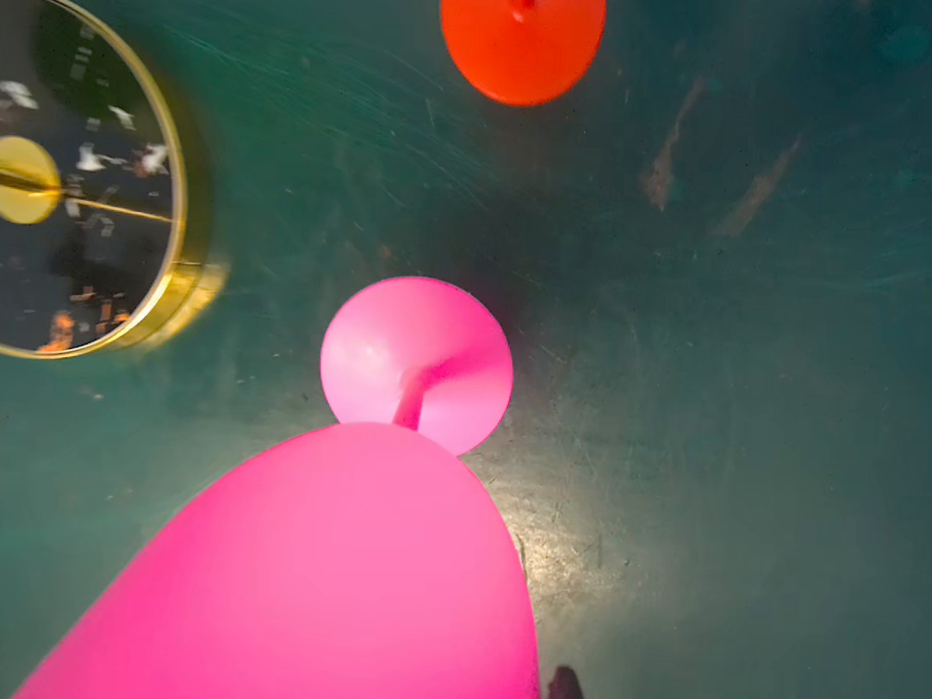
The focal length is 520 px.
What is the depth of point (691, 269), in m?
0.256
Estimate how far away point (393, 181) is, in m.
0.255
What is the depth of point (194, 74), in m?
0.251
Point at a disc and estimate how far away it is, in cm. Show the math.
Location: (521, 24)
Edges: (445, 39), (600, 39)
Size in pixels = 600 - 445 = 155 px
True size ~ 7.2 cm
Distance from the camera = focal length * true size / size in pixels = 520 * 7.2 / 155 = 24.2 cm
